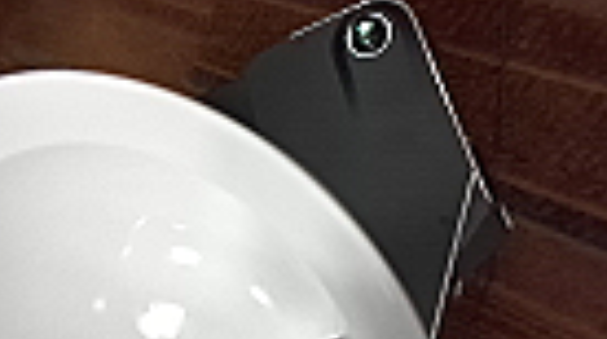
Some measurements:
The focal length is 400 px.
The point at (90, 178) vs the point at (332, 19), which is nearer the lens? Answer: I'd say the point at (90, 178).
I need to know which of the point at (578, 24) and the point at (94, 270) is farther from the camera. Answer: The point at (578, 24) is the farther one.
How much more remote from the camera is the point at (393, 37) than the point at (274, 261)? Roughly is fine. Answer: Depth difference is 13 inches.
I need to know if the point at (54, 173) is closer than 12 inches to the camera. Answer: yes
